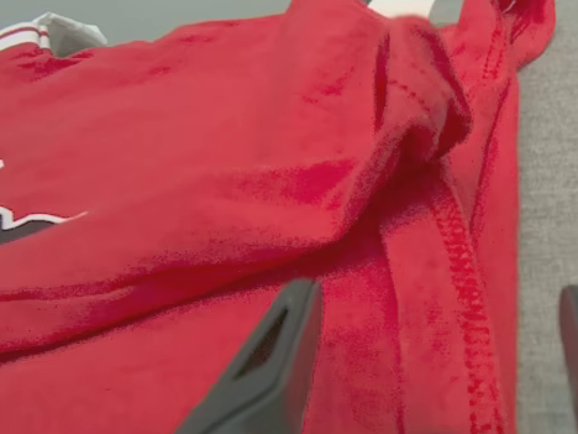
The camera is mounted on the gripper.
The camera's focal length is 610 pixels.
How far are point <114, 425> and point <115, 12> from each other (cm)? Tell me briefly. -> roughly 62 cm
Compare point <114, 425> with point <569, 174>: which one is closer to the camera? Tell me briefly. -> Point <114, 425>.
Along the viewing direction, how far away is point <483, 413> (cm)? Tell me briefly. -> The camera is 10 cm from point <483, 413>.
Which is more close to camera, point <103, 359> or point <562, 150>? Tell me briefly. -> Point <103, 359> is in front.
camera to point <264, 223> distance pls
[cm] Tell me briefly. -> Approximately 13 cm.
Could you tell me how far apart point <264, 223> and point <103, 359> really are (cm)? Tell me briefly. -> roughly 4 cm
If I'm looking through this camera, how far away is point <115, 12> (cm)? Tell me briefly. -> The camera is 69 cm from point <115, 12>.
